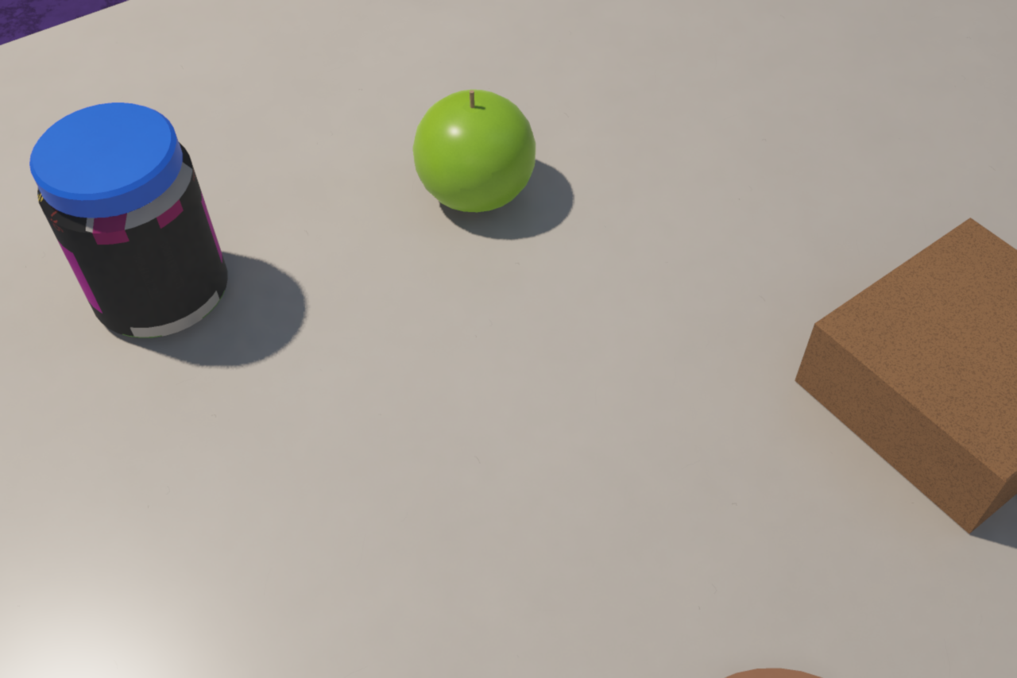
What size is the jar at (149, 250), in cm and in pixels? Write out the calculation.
True size ~ 11.6 cm
Edges: (79, 110), (188, 327)
Size in pixels = sqrt((188 - 79)**2 + (327 - 110)**2) = 243 px
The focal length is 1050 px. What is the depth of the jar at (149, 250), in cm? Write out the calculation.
Depth = focal length * true size / size in pixels = 1050 * 11.6 / 243 = 50.1 cm
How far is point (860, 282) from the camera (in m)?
0.563
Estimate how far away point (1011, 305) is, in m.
0.491
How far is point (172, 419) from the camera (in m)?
0.513
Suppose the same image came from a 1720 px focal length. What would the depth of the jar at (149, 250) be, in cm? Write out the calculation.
Depth = focal length * true size / size in pixels = 1720 * 11.6 / 243 = 82.1 cm
